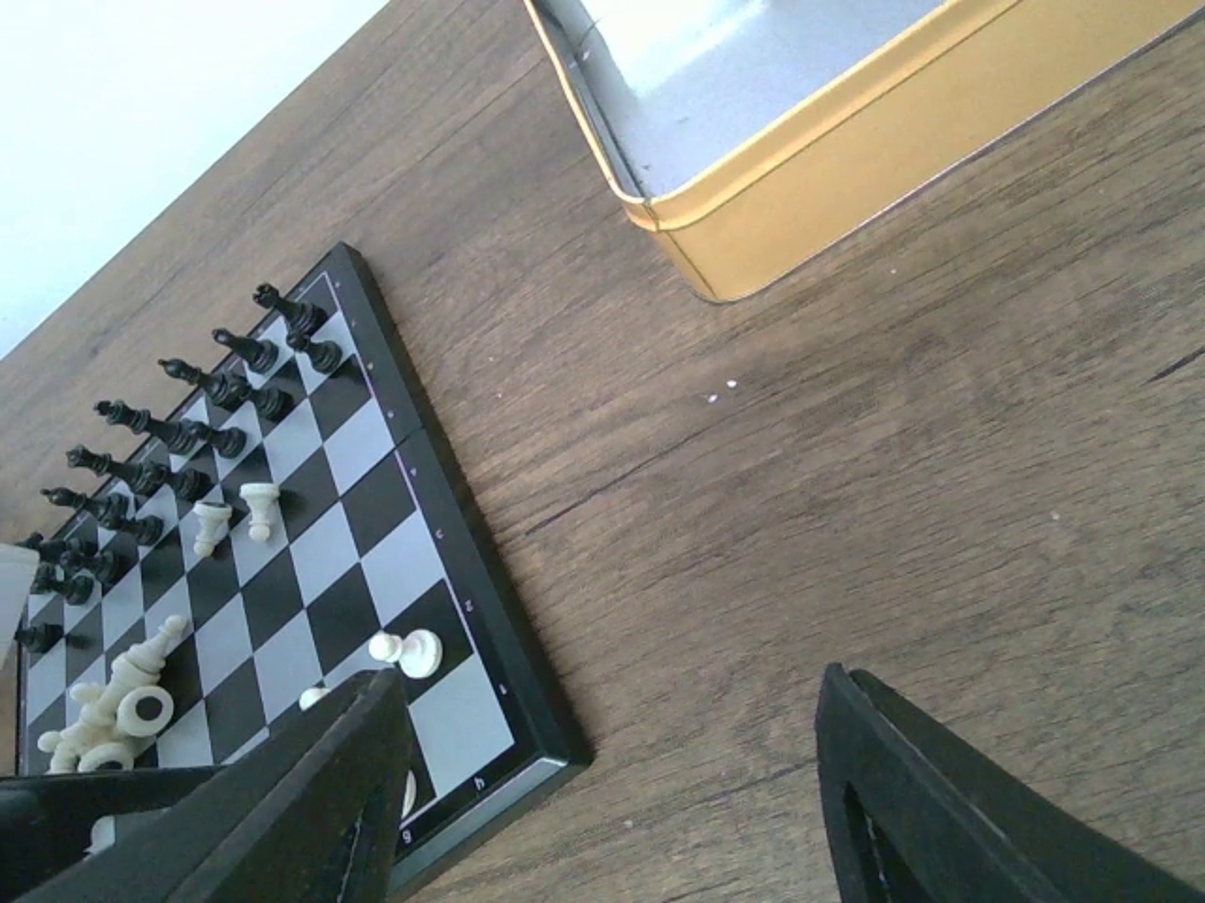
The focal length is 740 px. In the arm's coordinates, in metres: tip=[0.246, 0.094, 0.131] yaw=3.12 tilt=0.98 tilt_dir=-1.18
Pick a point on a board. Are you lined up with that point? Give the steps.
Board: pixel (379, 544)
Going straight down, the gripper lands at: (851, 751)
Offset right in the picture ~ -0.162 m
Offset up in the picture ~ 0.076 m
Picture right, in the arm's axes = (cos(yaw), sin(yaw)) = (cos(3.12), sin(3.12)) = (-1.000, 0.022)
Picture up, in the arm's axes = (-sin(yaw), cos(yaw)) = (-0.022, -1.000)
Move = offset right * picture right + offset up * picture up = -0.162 * (-1.000, 0.022) + 0.076 * (-0.022, -1.000) = (0.160, -0.080) m
Target = tip + move = (0.246, 0.094) + (0.160, -0.080) = (0.406, 0.014) m
Distance to move = sqrt(0.160**2 + (-0.080)**2) = 0.179 m
Lined up (within 0.02 m)? 0.179 >= 0.02, so no
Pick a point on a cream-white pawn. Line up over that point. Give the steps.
Cream-white pawn: pixel (420, 653)
Going straight down, the gripper lands at: (851, 751)
Offset right in the picture ~ -0.128 m
Offset up in the picture ~ 0.031 m
Picture right, in the arm's axes = (cos(yaw), sin(yaw)) = (cos(3.12), sin(3.12)) = (-1.000, 0.022)
Picture up, in the arm's axes = (-sin(yaw), cos(yaw)) = (-0.022, -1.000)
Move = offset right * picture right + offset up * picture up = -0.128 * (-1.000, 0.022) + 0.031 * (-0.022, -1.000) = (0.127, -0.034) m
Target = tip + move = (0.246, 0.094) + (0.127, -0.034) = (0.373, 0.060) m
Distance to move = sqrt(0.127**2 + (-0.034)**2) = 0.131 m
Lined up before moving (within 0.02 m)? 0.131 >= 0.02, so no
